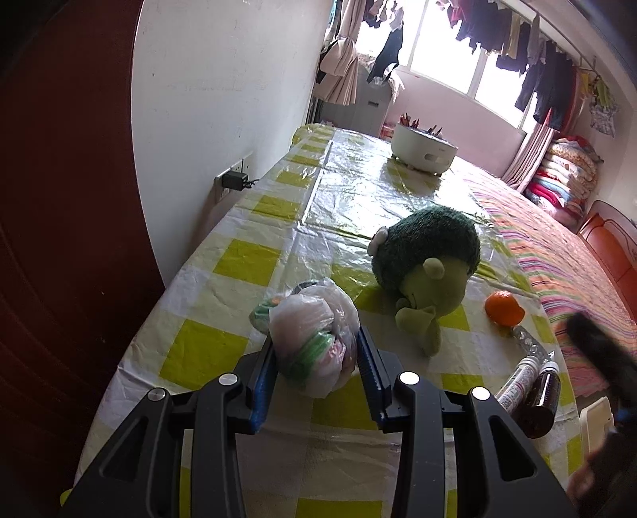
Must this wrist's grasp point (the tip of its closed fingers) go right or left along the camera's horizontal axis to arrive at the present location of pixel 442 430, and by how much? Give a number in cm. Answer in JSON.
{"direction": "right", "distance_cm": 3.4}

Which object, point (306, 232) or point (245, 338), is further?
point (306, 232)

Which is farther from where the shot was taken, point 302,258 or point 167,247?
point 167,247

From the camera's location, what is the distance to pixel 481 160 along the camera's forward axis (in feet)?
7.02

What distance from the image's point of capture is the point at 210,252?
23.2 centimetres

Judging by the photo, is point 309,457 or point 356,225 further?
point 356,225

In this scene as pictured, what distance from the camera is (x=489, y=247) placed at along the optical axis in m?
0.40

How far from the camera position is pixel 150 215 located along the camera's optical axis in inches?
14.52

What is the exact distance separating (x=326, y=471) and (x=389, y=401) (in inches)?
3.81

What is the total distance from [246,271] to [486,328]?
0.28 meters

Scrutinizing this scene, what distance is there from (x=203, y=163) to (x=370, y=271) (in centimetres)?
47.4

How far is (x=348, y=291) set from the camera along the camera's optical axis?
0.23 meters

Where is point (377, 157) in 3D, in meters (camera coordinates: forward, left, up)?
(0.628, -0.168, 0.320)

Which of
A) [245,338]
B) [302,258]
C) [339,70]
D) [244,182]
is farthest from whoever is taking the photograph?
[339,70]

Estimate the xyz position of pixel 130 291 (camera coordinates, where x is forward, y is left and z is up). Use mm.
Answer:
(182, 179, -19)

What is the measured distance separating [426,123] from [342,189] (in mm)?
2426

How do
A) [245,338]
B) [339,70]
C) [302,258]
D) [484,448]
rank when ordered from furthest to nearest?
1. [339,70]
2. [302,258]
3. [245,338]
4. [484,448]

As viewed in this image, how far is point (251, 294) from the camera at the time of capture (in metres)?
0.21

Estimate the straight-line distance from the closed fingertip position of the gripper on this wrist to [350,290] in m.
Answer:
0.11

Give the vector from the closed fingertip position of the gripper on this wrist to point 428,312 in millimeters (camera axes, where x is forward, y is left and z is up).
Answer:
(47, -88, 2)

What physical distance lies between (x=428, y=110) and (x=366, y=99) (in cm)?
89.4

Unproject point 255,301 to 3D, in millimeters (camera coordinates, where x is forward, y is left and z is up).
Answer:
(202, 53, -26)

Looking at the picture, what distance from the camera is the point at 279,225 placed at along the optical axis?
0.29 metres

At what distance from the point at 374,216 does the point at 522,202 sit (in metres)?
1.20

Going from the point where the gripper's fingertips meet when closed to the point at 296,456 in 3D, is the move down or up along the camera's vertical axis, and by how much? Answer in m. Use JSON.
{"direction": "down", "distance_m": 0.081}

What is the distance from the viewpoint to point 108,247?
0.14 meters

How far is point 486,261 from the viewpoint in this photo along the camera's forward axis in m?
0.35
